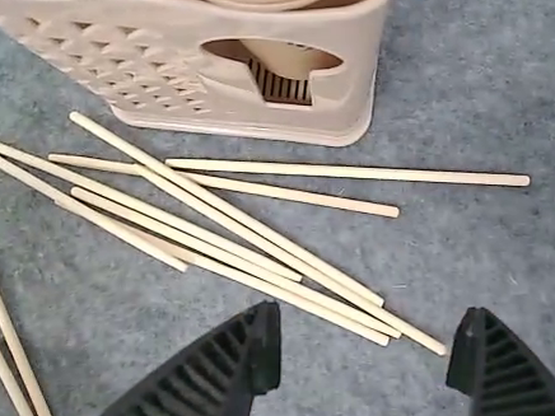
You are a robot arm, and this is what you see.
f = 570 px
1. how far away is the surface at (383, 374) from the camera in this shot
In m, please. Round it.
0.29
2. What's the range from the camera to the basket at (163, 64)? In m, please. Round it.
0.23
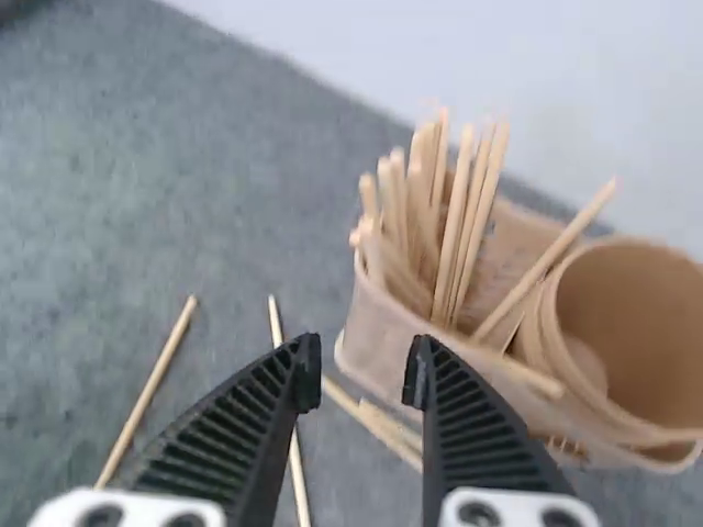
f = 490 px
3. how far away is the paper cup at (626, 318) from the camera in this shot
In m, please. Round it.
0.23
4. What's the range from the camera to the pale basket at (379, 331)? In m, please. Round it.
0.24
